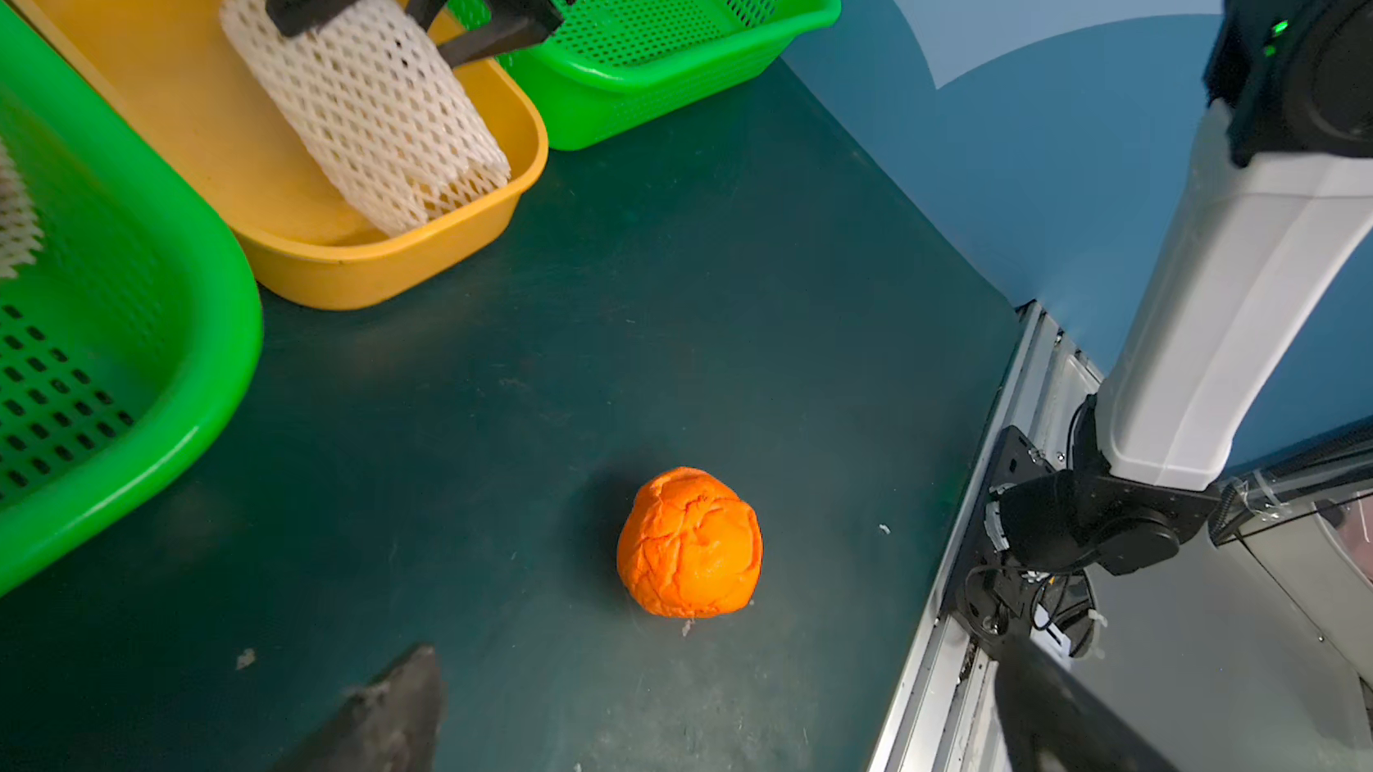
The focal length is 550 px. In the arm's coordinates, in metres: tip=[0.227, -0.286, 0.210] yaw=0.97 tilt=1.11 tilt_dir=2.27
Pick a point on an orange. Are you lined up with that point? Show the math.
Orange: pixel (689, 554)
Spot straight below the gripper: (508, 678)
Error right in the picture: about 0.061 m
Error up in the picture: about 0.044 m
Picture right, in the arm's axes = (cos(yaw), sin(yaw)) = (cos(0.97), sin(0.97)) = (0.565, 0.825)
Picture up, in the arm's axes = (-sin(yaw), cos(yaw)) = (-0.825, 0.565)
Move = error right * picture right + error up * picture up = 0.061 * (0.565, 0.825) + 0.044 * (-0.825, 0.565) = (-0.002, 0.075) m
New position = tip + move = (0.227, -0.286) + (-0.002, 0.075) = (0.225, -0.211) m
Distance to move = sqrt((-0.002)^2 + 0.075^2) = 0.075 m
Lined up (within 0.02 m)? 0.075 >= 0.02, so no
